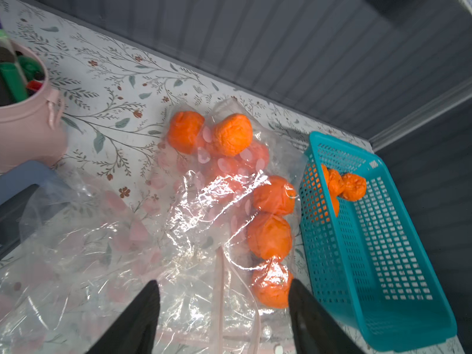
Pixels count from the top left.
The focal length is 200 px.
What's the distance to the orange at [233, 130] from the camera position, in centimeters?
29.6 centimeters

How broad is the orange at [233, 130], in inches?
2.5 inches

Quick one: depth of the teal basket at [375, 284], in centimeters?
45.5 centimeters

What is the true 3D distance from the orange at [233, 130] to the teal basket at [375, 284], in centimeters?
47.3 centimeters

